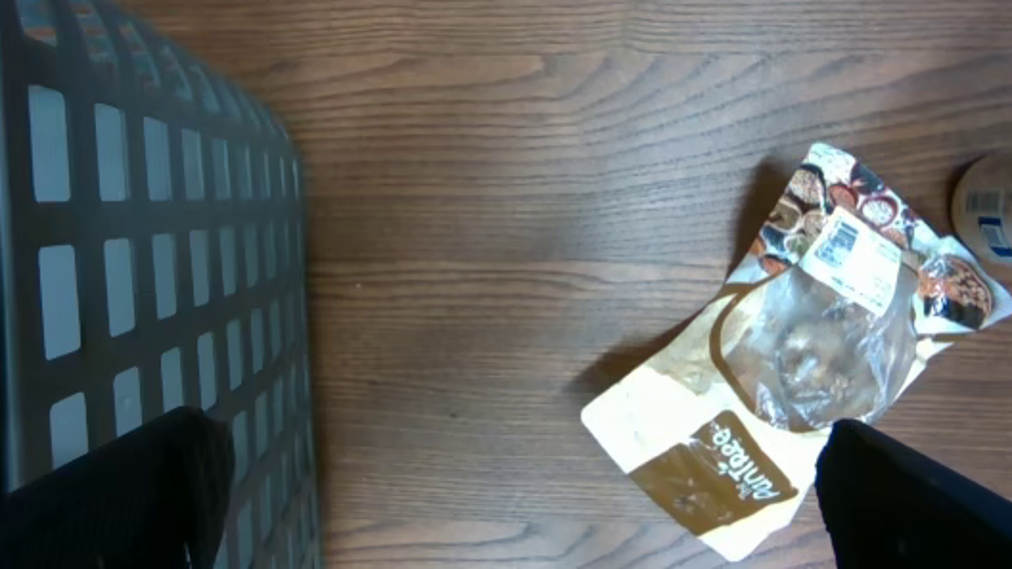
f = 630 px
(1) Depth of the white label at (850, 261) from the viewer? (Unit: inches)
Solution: The distance between the lens and the white label at (850, 261) is 12.5 inches.
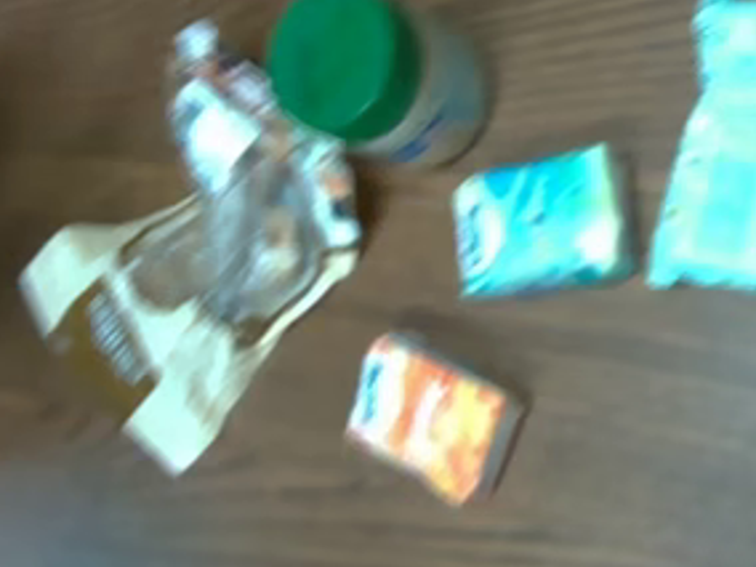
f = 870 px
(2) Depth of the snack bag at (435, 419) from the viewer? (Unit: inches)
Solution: The distance between the lens and the snack bag at (435, 419) is 15.2 inches.
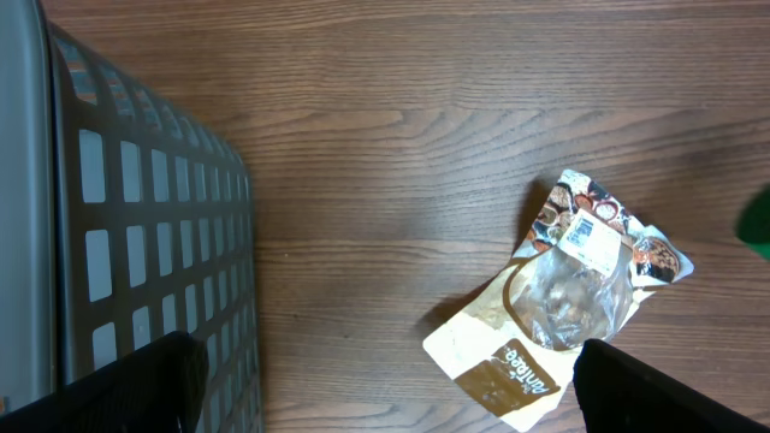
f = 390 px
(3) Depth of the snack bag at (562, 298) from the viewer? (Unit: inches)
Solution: The distance between the lens and the snack bag at (562, 298) is 13.2 inches.
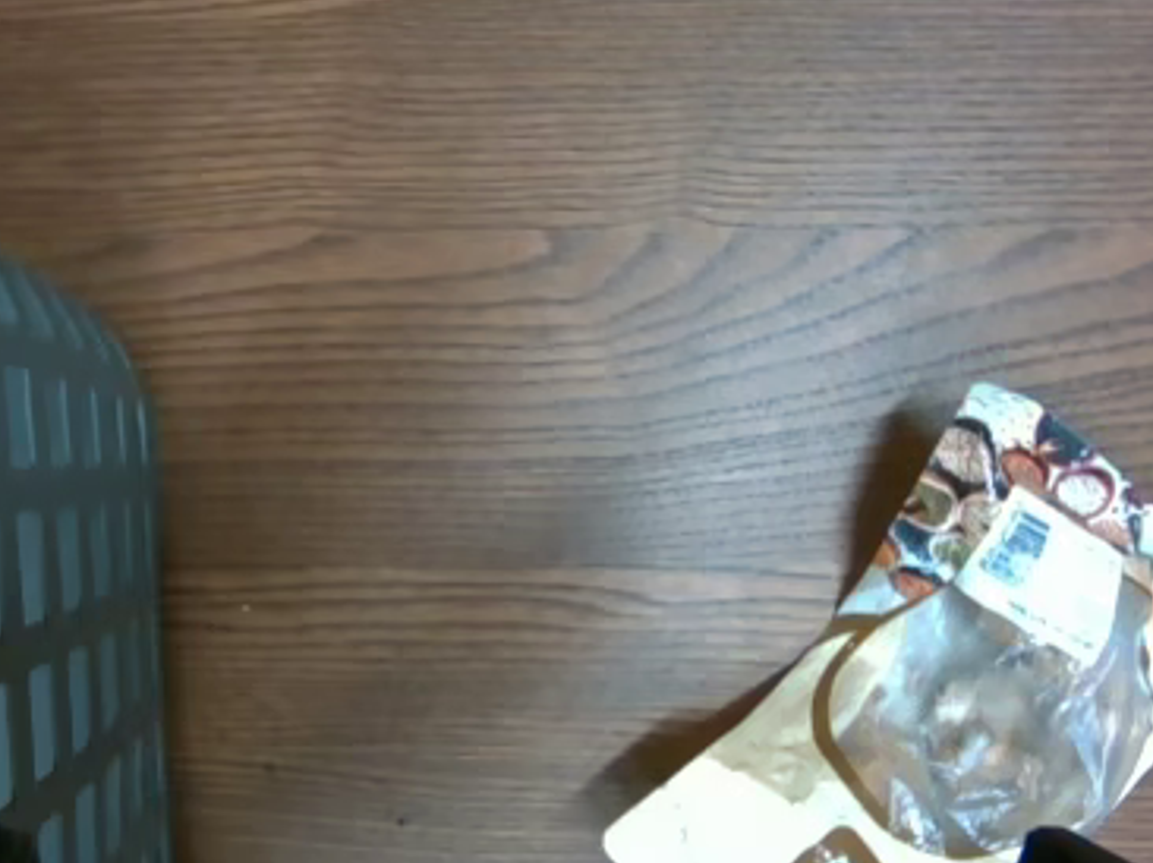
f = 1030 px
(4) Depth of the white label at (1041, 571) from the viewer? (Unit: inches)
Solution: The distance between the lens and the white label at (1041, 571) is 12.6 inches.
